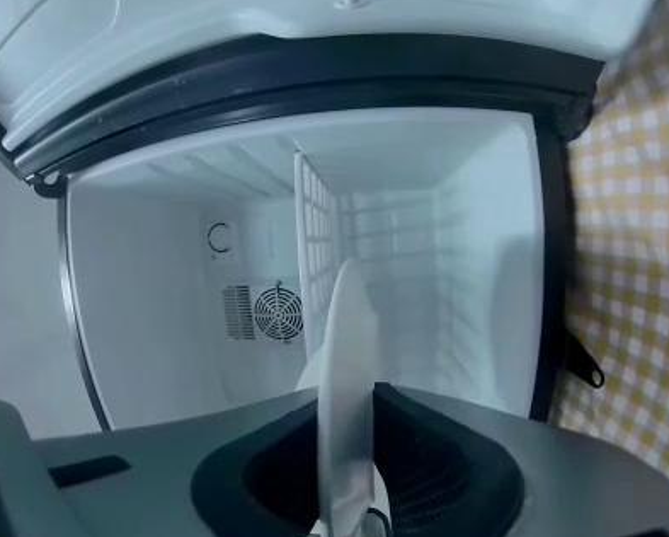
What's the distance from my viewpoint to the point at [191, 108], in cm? ~12.5 centimeters
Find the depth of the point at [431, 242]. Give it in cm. ~35.0 centimeters
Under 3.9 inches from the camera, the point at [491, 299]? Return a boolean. false
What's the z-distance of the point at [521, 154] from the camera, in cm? ~14.5 centimeters
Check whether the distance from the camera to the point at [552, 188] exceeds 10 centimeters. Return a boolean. true
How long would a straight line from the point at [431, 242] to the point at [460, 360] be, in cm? ~16.7 centimeters
